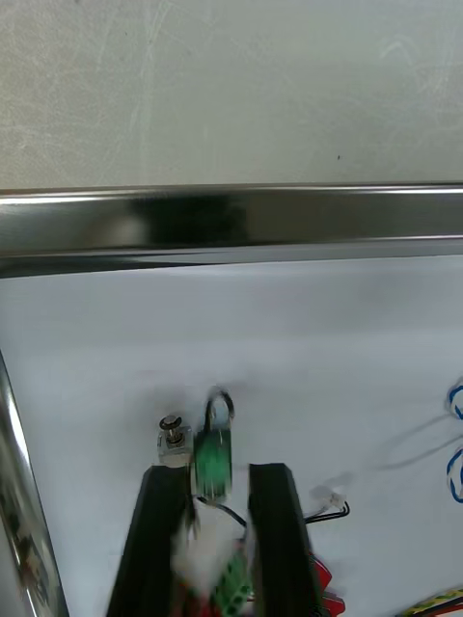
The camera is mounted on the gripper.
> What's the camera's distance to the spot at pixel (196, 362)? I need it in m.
That's 0.117 meters.
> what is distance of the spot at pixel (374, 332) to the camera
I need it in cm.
Close to 12.1 centimeters.
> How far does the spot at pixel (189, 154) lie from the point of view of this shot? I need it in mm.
Estimated at 98 millimeters.
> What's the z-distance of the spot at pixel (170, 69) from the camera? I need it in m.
The spot at pixel (170, 69) sits about 0.091 meters away.
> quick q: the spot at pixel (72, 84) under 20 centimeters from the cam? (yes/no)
yes
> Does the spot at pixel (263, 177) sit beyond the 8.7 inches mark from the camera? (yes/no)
no
